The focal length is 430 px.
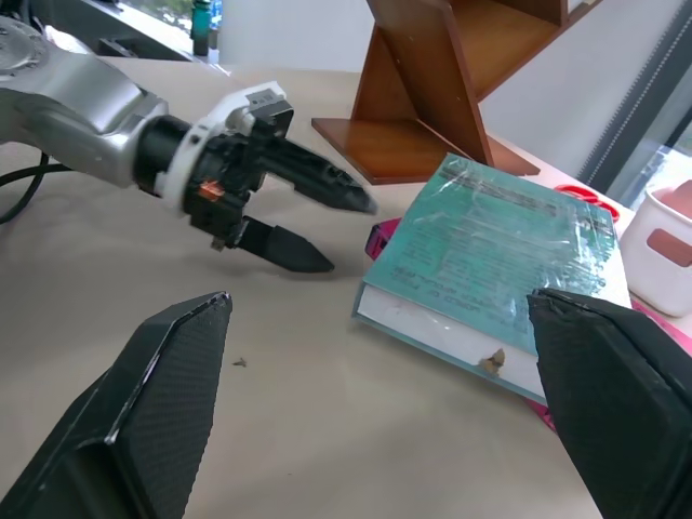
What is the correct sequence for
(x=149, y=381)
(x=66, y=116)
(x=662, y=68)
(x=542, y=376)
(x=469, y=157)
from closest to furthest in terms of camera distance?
(x=149, y=381)
(x=542, y=376)
(x=66, y=116)
(x=469, y=157)
(x=662, y=68)

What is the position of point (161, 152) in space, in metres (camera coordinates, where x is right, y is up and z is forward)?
(-0.101, 0.060, 0.241)

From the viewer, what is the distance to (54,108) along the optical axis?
0.712ft

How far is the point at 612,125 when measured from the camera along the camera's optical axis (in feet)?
2.700

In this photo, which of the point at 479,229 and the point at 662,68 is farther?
the point at 662,68

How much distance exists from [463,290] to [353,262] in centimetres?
9.4

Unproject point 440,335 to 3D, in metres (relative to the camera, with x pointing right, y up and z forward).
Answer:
(0.055, -0.042, 0.232)

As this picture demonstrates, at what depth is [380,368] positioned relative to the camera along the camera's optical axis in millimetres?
241

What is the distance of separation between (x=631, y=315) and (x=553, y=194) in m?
0.308

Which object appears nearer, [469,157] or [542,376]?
[542,376]

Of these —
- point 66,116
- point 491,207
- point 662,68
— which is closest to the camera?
point 66,116

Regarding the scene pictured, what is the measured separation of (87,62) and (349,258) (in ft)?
0.655

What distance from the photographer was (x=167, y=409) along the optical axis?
68 mm

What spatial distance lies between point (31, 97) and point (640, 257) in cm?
45.0

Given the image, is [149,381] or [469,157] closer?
[149,381]

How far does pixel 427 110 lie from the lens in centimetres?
55.0

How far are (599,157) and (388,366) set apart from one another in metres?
0.824

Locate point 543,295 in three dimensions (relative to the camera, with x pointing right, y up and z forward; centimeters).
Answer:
(4.7, -0.9, 9.7)

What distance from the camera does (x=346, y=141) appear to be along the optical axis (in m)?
0.498

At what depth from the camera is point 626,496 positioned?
6.6 cm

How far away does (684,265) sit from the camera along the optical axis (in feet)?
1.106

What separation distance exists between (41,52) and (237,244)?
145 mm

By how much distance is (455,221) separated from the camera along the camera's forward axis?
290 mm
